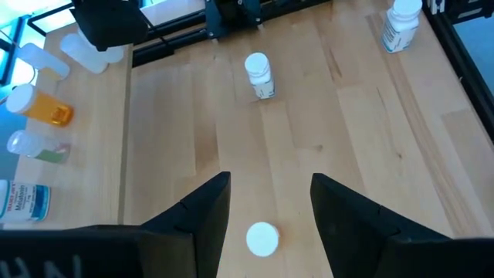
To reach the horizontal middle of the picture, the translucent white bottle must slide right.
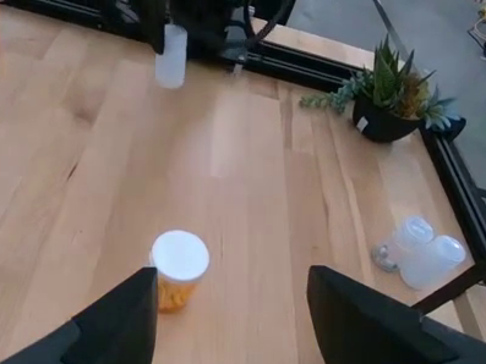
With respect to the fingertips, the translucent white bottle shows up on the right side of the frame.
